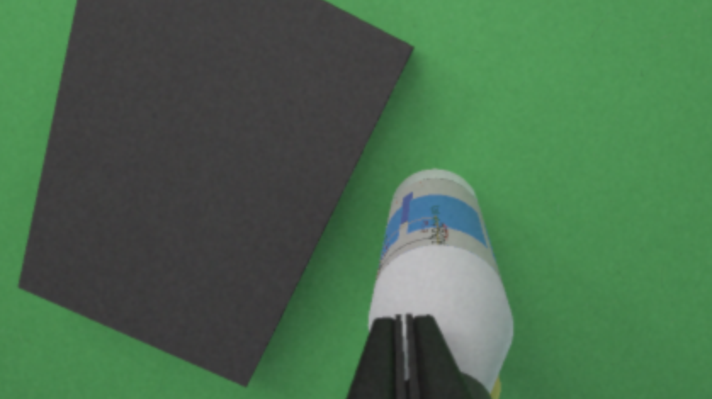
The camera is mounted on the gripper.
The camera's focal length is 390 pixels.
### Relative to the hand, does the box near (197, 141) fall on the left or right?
From what I can see, left.

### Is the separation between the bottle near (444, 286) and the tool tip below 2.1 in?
yes

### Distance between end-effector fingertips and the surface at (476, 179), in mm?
Roughly 135 mm.

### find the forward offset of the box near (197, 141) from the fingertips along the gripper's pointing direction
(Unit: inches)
About 4.5 in.

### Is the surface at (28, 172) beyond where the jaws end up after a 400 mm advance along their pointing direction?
no

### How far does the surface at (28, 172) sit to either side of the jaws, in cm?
Roughly 24.8 cm left.

